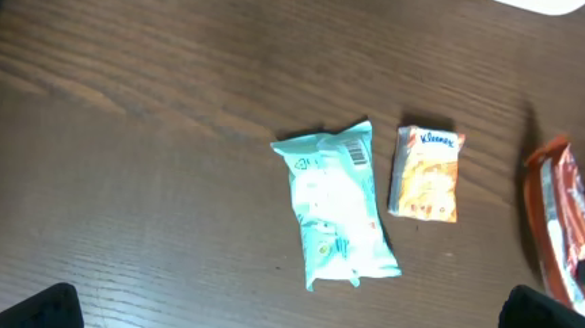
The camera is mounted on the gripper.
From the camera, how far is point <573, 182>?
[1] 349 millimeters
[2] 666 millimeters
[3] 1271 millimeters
[1] 349 millimeters
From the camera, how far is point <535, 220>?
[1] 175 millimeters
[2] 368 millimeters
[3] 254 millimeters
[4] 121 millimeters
[2] 368 millimeters
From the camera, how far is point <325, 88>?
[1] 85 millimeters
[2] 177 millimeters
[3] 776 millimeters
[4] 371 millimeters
[4] 371 millimeters
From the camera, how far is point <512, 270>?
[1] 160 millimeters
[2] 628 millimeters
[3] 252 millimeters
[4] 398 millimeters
[4] 398 millimeters
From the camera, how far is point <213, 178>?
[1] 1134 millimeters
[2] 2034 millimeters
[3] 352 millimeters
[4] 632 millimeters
[3] 352 millimeters
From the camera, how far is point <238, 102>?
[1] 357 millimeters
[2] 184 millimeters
[1] 357 millimeters
